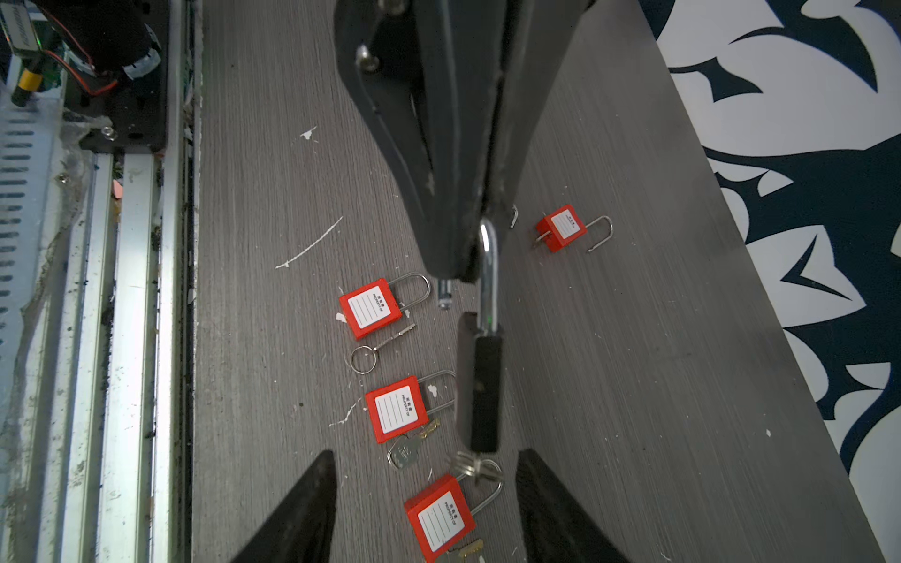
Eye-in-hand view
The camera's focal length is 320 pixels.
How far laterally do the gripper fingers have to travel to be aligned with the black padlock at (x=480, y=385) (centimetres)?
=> Relative to the jaws, the side-to-side position of the black padlock at (x=480, y=385) is 1.3 cm right.
